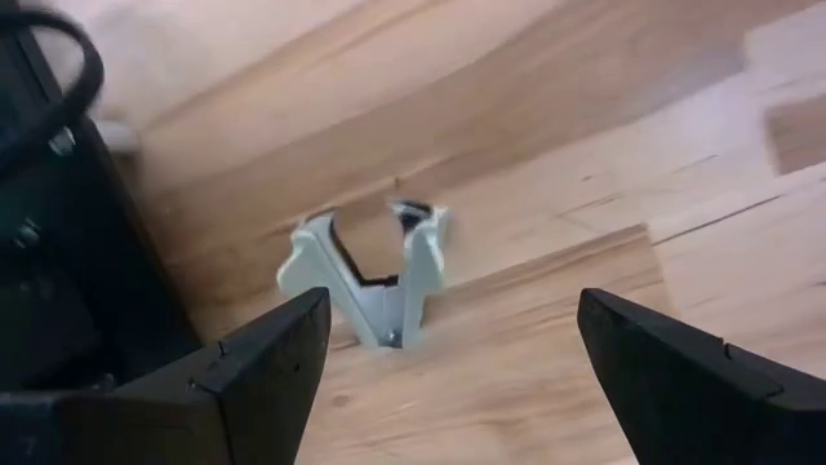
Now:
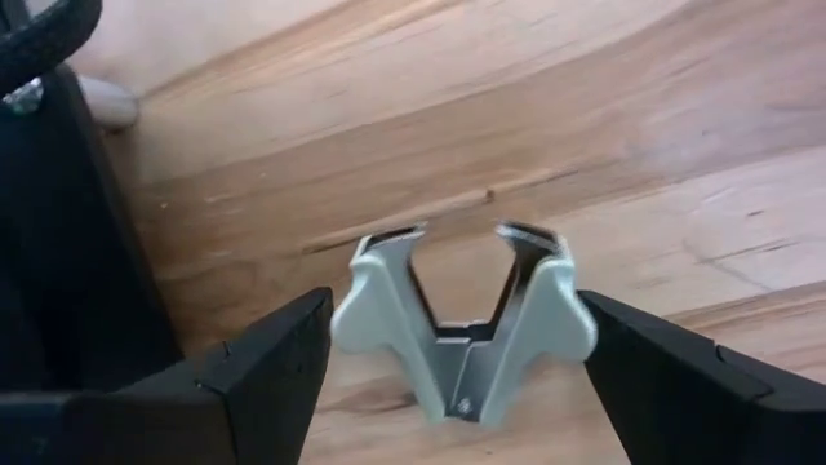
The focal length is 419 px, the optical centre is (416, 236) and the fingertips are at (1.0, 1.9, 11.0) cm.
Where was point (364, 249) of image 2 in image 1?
[302, 226]
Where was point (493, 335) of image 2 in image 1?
[397, 281]
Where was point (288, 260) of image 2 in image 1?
[260, 242]
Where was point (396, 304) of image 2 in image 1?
[328, 264]
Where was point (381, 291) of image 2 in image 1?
[314, 255]
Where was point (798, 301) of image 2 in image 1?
[625, 240]
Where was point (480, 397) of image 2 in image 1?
[399, 329]
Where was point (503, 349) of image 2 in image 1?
[406, 291]
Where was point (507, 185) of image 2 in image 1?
[410, 171]
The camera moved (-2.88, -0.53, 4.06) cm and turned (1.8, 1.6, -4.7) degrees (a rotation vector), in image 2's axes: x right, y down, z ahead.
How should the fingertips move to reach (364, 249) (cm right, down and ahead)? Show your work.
Match in image 1: (302, 226)
Lens distortion: small
With the camera's turn undone = (302, 226) rotated by (-1.8, -1.6, 4.7) degrees = (290, 229)
Parallax in x = 290 − 364 = -74 px
Pixels from centre = 290 − 416 = -126 px
Depth = (focal length × move right − pixels from centre × move ahead) / parallax = (419 × (-2.88) − (-126) × 4.06) / (-74) = (-1206.72 − (-511.56)) / (-74) = -695.16 / (-74) = 9.4 cm
Right of the camera = (x − centre x) × depth / focal length = (364 − 416) × 9.4 / 419 = -1.2 cm
Down from the camera = (y − centre y) × depth / focal length = (249 − 236) × 9.4 / 419 = 0.3 cm
From the fingertips = (right, down, depth) − fingertips = (-1.2, 0.3, 9.4) − (1.0, 1.9, 11.0) = (-2.2, -1.6, -1.6) cm
Between the fingers? no
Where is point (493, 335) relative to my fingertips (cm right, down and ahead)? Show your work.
Match in image 1: (397, 281)
Lens distortion: small
With the camera's turn undone = (397, 281) rotated by (-1.8, -1.6, 4.7) degrees = (381, 292)
Parallax in x = 381 − 493 = -112 px
Pixels from centre = 381 − 416 = -35 px
Depth = (focal length × move right − pixels from centre × move ahead) / parallax = (419 × (-2.88) − (-35) × 4.06) / (-112) = (-1206.72 − (-142.1)) / (-112) = -1064.62 / (-112) = 9.5 cm
Right of the camera = (x − centre x) × depth / focal length = (493 − 416) × 9.5 / 419 = 1.7 cm
Down from the camera = (y − centre y) × depth / focal length = (335 − 236) × 9.5 / 419 = 2.2 cm
From the fingertips = (right, down, depth) − fingertips = (1.7, 2.2, 9.5) − (1.0, 1.9, 11.0) = (0.7, 0.3, -1.5) cm
Between the fingers? yes
